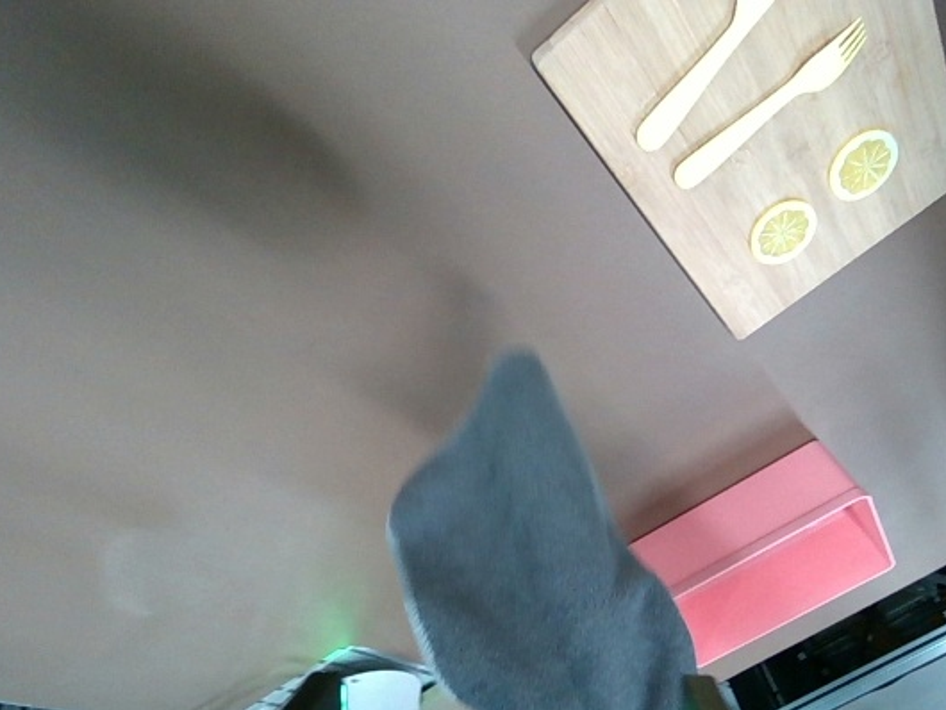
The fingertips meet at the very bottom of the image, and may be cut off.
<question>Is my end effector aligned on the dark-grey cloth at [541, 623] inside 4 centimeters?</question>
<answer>Yes</answer>
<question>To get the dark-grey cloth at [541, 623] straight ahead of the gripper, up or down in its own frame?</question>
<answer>Down</answer>
